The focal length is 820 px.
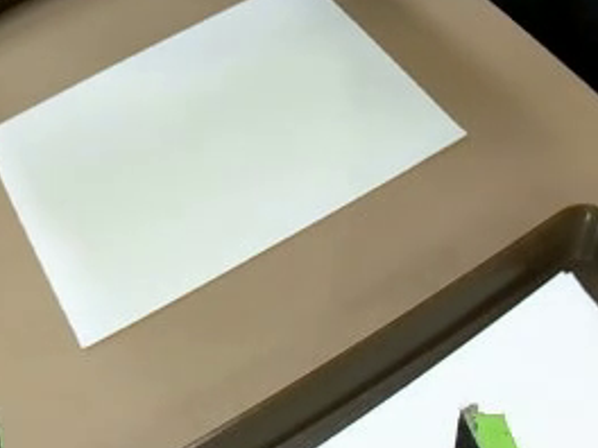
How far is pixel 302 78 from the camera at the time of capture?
59.8 centimetres

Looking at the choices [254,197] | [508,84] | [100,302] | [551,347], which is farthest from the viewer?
[508,84]

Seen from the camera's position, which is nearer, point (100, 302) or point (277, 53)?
point (100, 302)

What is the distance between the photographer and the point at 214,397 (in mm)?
471

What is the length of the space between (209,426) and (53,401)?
0.324 ft

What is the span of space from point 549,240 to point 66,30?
0.418 m

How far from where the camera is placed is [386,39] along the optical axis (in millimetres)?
614

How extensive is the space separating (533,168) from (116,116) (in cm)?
30.2

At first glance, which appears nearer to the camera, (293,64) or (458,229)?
(458,229)

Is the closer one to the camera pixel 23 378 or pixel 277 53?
pixel 23 378

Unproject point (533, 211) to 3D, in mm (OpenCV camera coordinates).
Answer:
(154, -7, 524)

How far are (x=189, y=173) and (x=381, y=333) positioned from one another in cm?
18.7

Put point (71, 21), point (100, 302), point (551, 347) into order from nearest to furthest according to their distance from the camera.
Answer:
point (551, 347)
point (100, 302)
point (71, 21)

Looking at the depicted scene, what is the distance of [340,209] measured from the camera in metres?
0.535

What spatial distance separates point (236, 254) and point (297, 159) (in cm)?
8.3

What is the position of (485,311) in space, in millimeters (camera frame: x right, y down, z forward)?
(112, 52, 480)

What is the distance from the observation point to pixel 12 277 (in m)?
0.523

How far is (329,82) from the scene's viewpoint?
23.33 inches

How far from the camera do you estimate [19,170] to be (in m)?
0.571

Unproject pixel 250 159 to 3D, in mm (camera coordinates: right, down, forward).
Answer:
(-33, -44, 561)

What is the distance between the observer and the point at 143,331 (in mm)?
497

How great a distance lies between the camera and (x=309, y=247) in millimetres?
521

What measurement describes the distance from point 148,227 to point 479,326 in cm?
22.4
